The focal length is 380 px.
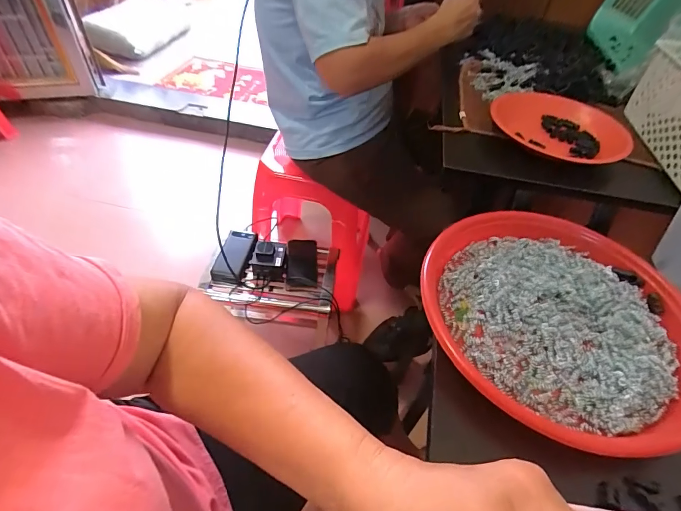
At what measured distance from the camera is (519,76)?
0.717 meters

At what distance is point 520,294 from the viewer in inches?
13.88

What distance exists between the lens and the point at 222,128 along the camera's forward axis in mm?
1826

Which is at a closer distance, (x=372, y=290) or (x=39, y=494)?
(x=39, y=494)

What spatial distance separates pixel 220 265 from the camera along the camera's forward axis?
2.846ft

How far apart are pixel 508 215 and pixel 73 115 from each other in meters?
2.155

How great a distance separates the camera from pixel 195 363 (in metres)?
0.276

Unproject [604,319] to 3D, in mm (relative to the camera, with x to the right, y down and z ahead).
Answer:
(237, 57, 343)

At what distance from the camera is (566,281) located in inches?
14.40

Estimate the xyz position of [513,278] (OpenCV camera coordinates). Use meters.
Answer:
(0.165, 0.022, 0.365)

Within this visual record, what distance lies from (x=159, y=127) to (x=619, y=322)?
2.053m

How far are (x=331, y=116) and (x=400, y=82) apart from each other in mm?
374

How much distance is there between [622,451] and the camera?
0.842 feet

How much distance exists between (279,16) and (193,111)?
4.272 ft

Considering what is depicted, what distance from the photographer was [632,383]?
302 mm

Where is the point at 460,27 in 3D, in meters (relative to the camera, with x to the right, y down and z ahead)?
(0.234, -0.444, 0.745)

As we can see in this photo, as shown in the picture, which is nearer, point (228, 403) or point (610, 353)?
point (228, 403)

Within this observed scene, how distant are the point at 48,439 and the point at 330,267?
84.3 centimetres

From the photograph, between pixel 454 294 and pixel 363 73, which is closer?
pixel 454 294

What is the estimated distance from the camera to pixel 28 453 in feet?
0.564

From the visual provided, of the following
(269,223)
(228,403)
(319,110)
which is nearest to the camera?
(228,403)

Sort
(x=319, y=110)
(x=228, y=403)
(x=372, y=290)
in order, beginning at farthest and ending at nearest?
(x=372, y=290) → (x=319, y=110) → (x=228, y=403)

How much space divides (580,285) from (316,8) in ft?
1.823
